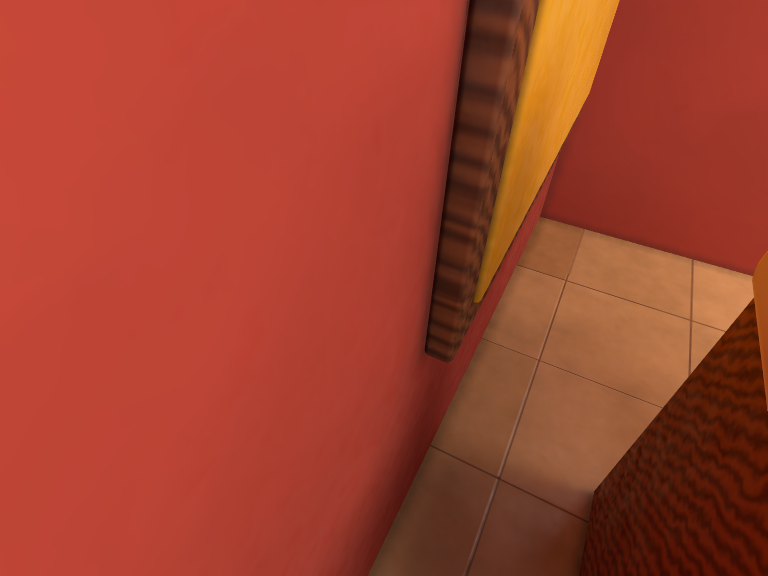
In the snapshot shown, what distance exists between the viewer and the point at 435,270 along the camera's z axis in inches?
24.21

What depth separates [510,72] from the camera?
42.2cm

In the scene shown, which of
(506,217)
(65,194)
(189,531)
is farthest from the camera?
(506,217)

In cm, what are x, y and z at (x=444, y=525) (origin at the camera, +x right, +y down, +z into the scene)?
(15.0, 59.0, 111.1)

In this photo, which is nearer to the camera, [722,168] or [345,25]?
[345,25]

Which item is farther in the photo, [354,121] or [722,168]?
[722,168]

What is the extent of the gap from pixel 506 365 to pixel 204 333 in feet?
4.45

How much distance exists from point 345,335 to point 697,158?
181.8 centimetres

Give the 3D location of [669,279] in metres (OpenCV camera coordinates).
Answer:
(1.150, -0.034, 1.799)

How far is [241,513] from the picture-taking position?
337 mm

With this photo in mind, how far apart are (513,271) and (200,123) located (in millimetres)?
1738

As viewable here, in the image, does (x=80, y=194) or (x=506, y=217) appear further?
(x=506, y=217)

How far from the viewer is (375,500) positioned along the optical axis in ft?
2.63

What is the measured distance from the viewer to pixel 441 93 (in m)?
0.42

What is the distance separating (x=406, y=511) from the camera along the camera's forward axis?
1.13 metres

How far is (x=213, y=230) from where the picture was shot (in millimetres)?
211

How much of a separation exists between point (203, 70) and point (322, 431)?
13.55 inches

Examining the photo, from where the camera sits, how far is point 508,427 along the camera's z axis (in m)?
1.31

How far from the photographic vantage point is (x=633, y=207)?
1.88 metres

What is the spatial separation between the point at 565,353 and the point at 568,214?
79.5 cm

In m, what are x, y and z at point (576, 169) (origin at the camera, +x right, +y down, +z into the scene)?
(0.817, -0.503, 1.896)

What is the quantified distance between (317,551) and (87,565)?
0.41 meters

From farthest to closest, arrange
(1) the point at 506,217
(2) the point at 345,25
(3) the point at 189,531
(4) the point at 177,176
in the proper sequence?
(1) the point at 506,217
(3) the point at 189,531
(2) the point at 345,25
(4) the point at 177,176
